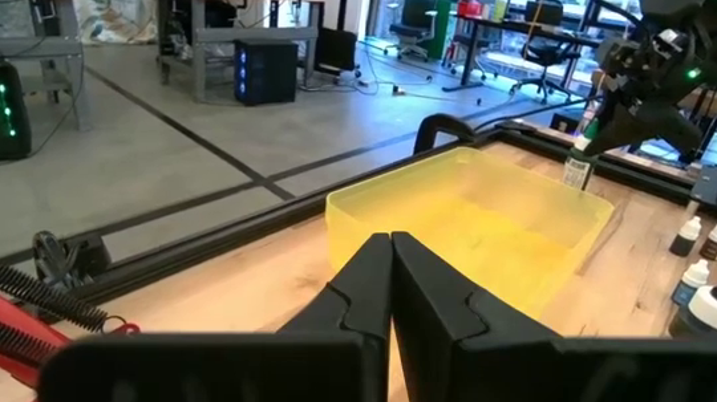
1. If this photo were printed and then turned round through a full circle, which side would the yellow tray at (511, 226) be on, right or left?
right
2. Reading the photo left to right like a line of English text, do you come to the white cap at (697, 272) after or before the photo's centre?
after
